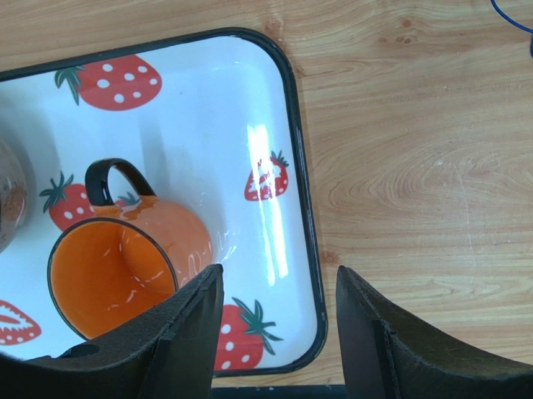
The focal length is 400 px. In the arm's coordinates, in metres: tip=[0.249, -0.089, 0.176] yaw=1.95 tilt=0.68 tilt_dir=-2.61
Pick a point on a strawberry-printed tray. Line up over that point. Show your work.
Strawberry-printed tray: at (178, 104)
Spot straight below the gripper: (306, 210)
Error right in the picture ≈ -0.098 m
Error up in the picture ≈ 0.078 m
Picture right, in the arm's axes = (cos(yaw), sin(yaw)) = (cos(1.95), sin(1.95)) = (-0.370, 0.929)
Picture up, in the arm's axes = (-sin(yaw), cos(yaw)) = (-0.929, -0.370)
Move = error right × picture right + error up × picture up = -0.098 × (-0.370, 0.929) + 0.078 × (-0.929, -0.370) = (-0.036, -0.120) m
New position = tip + move = (0.249, -0.089) + (-0.036, -0.120) = (0.213, -0.209) m
Length of the move = √((-0.036)² + (-0.120)²) = 0.125 m
Lined up already (within 0.02 m)? 0.125 ≥ 0.02, so no
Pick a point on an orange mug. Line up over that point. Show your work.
Orange mug: at (131, 252)
Spot straight below the gripper: (306, 210)
Error right in the picture ≈ -0.141 m
Error up in the picture ≈ -0.040 m
Picture right, in the arm's axes = (cos(yaw), sin(yaw)) = (cos(1.95), sin(1.95)) = (-0.370, 0.929)
Picture up, in the arm's axes = (-sin(yaw), cos(yaw)) = (-0.929, -0.370)
Move = error right × picture right + error up × picture up = -0.141 × (-0.370, 0.929) + (-0.040) × (-0.929, -0.370) = (0.089, -0.116) m
New position = tip + move = (0.249, -0.089) + (0.089, -0.116) = (0.338, -0.205) m
Length of the move = √(0.089² + (-0.116)²) = 0.146 m
Lined up already (within 0.02 m)? 0.146 ≥ 0.02, so no
